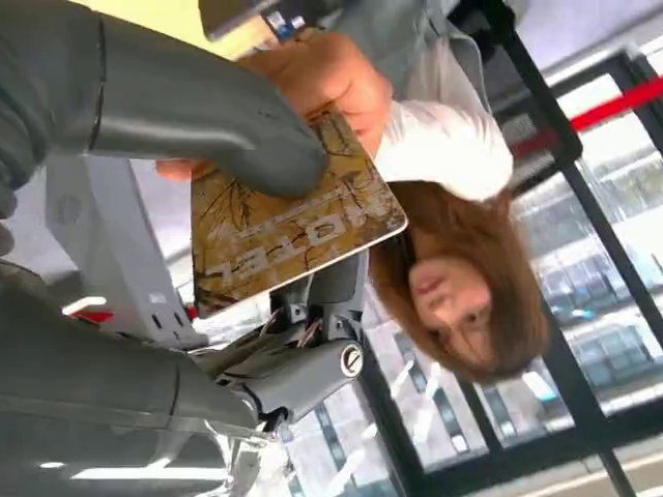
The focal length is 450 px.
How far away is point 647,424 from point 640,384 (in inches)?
8.03

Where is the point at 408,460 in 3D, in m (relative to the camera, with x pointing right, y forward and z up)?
(0.484, 2.837, -1.340)

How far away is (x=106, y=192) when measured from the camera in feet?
4.18

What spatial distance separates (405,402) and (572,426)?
3.098 ft

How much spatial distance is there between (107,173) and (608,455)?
9.157 feet

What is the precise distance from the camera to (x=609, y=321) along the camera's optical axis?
8.187 feet

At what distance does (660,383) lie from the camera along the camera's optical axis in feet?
7.83

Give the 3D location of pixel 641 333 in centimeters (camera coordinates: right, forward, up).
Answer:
(165.6, 244.1, -45.7)

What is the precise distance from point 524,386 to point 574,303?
56.2 centimetres

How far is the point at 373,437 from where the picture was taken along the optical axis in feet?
9.62

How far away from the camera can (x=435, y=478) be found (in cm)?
276.0

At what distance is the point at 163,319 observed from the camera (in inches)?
46.93

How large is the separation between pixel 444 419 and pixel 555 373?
27.84 inches

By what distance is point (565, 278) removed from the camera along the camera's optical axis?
257.0 centimetres

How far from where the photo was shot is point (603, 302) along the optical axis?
2508mm

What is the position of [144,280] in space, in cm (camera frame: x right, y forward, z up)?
(-52.0, 122.3, -8.8)

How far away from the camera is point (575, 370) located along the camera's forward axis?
255.8 cm
